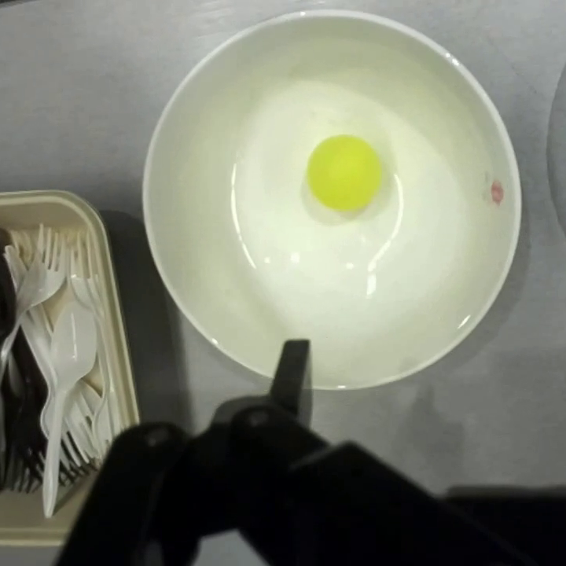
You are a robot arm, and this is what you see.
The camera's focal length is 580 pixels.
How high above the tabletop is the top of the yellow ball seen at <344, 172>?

Measured up from the tabletop, the highest point of the yellow ball seen at <344, 172> is at 4.6 cm.

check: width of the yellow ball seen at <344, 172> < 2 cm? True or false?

false

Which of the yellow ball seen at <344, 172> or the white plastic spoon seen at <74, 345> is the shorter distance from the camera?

Of the yellow ball seen at <344, 172> and the white plastic spoon seen at <74, 345>, the camera is closer to the yellow ball.

